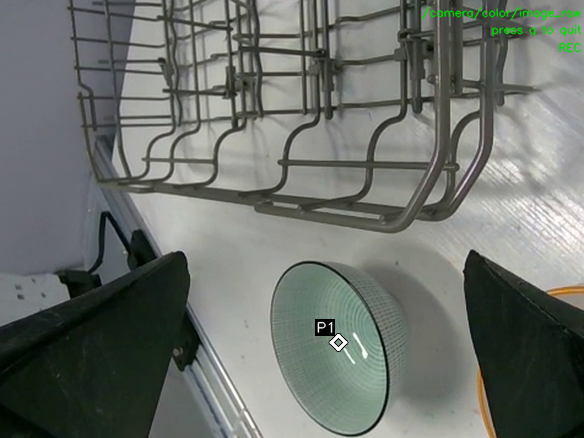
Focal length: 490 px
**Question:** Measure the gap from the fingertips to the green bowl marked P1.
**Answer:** 22.3 cm.

